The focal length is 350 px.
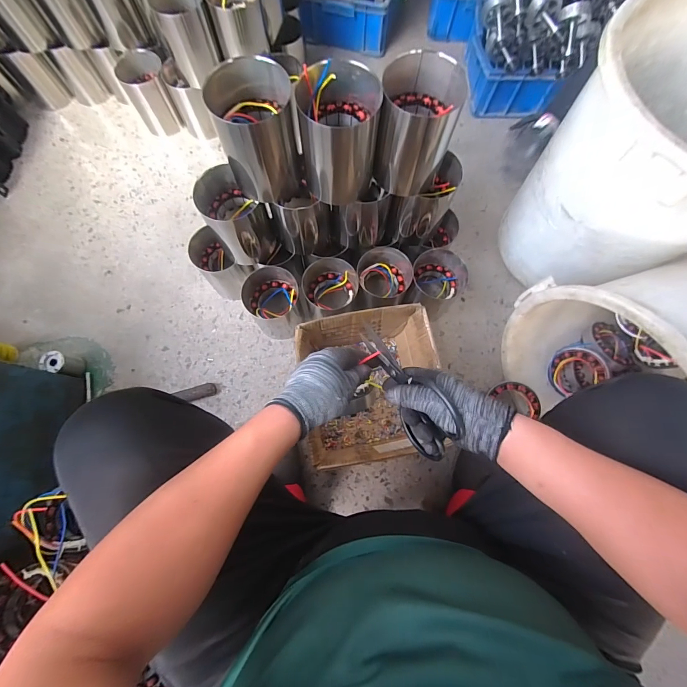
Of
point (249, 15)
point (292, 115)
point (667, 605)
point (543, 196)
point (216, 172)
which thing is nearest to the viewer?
point (667, 605)

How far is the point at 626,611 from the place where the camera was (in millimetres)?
363

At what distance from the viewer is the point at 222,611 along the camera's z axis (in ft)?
1.187

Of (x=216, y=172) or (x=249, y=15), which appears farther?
(x=249, y=15)

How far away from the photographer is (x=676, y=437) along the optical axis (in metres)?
0.398

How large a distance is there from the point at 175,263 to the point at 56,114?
0.663 metres

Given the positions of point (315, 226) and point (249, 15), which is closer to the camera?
point (315, 226)

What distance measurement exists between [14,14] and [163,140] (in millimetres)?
380

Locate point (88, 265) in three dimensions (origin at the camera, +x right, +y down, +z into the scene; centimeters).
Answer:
(-66.7, -20.3, 90.4)

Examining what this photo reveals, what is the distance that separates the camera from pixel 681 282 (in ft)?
1.875

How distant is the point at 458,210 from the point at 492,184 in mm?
130

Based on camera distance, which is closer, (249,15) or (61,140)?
(249,15)

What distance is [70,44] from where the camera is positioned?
91.2cm

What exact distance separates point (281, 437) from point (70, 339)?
2.591 feet

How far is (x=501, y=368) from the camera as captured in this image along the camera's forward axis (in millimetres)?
844

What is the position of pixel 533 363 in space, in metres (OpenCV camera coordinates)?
(0.458, 0.049, 0.833)

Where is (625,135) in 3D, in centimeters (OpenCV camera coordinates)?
(40.8, -30.1, 50.0)

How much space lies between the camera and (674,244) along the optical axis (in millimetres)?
581

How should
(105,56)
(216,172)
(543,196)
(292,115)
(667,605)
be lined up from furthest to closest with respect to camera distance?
1. (105,56)
2. (543,196)
3. (216,172)
4. (292,115)
5. (667,605)

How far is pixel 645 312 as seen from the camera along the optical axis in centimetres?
49.5

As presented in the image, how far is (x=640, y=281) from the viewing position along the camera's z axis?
0.592 m

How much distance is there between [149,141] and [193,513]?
3.708 ft

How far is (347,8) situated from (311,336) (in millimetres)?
1005
